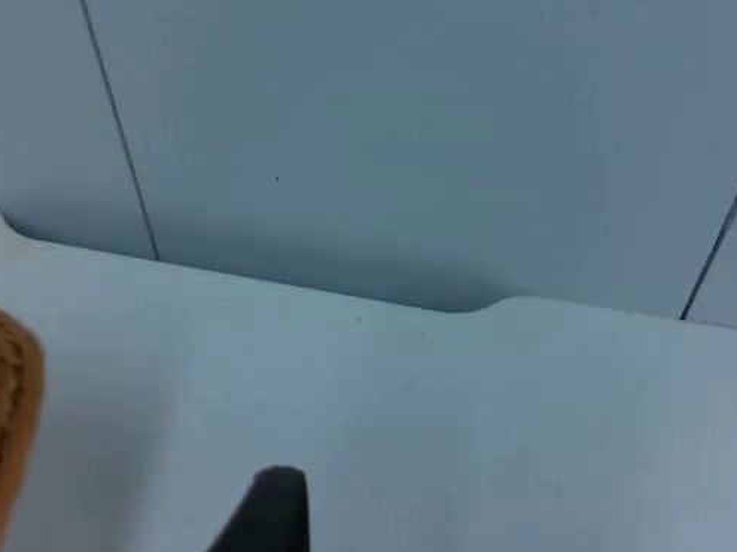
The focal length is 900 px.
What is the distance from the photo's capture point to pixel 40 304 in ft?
2.189

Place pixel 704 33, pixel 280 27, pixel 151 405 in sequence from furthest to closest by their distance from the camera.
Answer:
pixel 151 405, pixel 280 27, pixel 704 33

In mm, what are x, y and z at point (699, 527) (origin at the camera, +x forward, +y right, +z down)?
(556, 199, 152)

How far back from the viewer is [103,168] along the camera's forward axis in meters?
0.669

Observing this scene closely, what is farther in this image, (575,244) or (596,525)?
(575,244)

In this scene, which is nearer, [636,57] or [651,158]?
[636,57]

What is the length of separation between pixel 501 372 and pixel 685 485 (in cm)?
13.6

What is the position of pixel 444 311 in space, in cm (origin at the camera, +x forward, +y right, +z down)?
(71.1, 6.0, 2.8)

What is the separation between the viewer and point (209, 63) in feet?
1.847

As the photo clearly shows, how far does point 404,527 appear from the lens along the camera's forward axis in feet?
1.816

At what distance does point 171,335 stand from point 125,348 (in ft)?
0.109

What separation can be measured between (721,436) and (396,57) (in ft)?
1.057

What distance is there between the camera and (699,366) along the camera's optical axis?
2.082 ft

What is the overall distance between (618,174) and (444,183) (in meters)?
0.110

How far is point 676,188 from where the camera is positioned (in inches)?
21.92

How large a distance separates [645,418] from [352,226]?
24.0cm

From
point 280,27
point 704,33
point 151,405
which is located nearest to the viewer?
point 704,33

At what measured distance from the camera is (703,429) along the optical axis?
0.601m

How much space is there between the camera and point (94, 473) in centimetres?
57.5

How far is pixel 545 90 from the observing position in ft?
1.702

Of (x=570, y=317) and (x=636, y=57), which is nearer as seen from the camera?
(x=636, y=57)

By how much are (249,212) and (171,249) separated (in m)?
0.095

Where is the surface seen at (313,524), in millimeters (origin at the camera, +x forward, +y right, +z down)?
(554, -34, 152)
